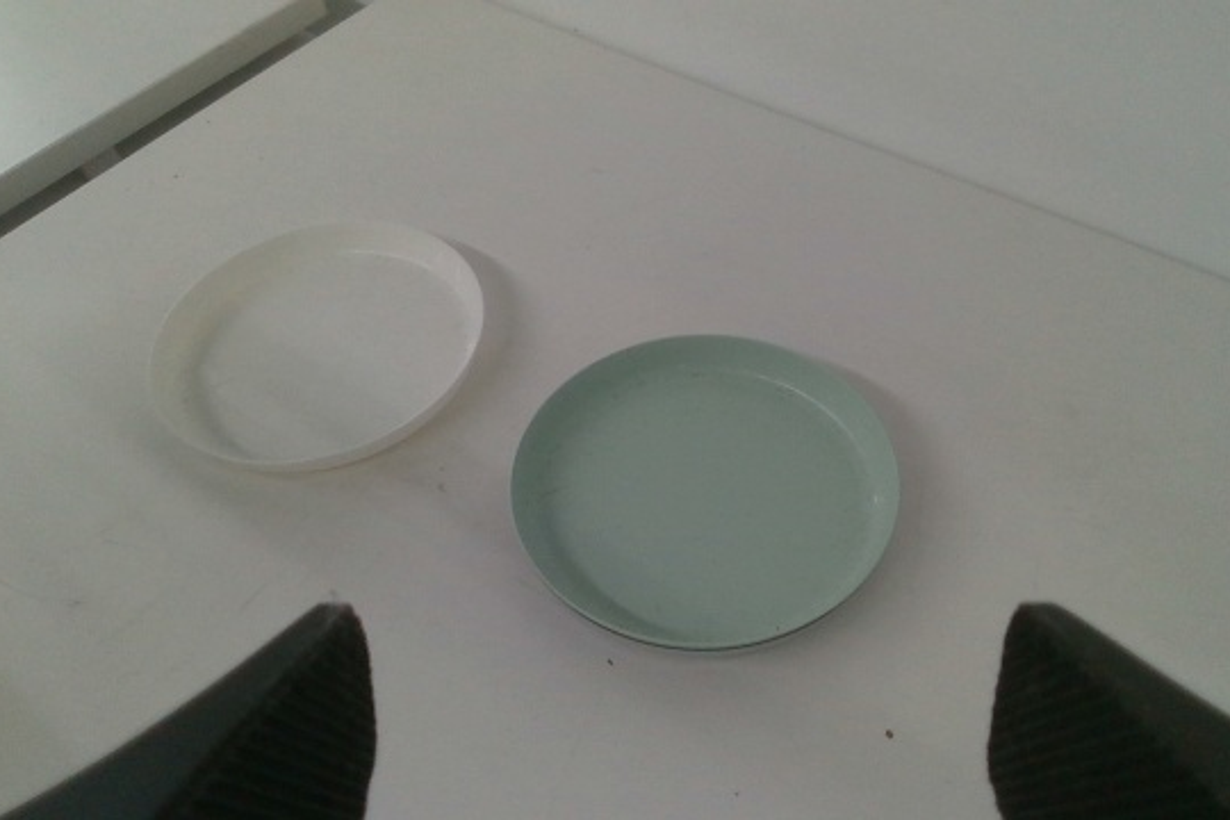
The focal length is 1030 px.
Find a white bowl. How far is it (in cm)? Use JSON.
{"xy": [322, 342], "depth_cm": 59.7}
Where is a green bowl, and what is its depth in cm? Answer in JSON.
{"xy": [695, 493], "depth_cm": 51.5}
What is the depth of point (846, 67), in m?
0.65
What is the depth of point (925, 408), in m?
0.54
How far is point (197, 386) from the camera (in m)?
0.58
